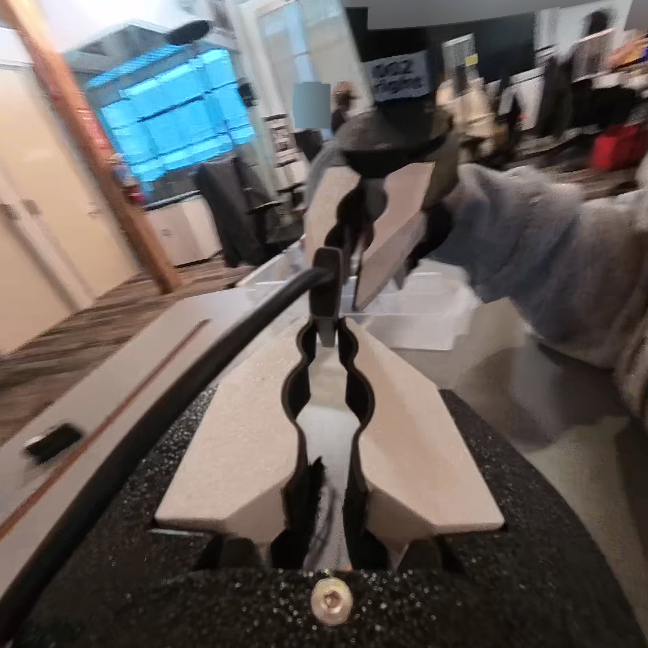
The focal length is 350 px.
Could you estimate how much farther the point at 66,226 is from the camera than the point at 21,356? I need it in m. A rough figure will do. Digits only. 0.9
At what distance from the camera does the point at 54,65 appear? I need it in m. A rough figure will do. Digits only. 3.0
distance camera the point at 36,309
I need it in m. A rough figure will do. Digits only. 3.8
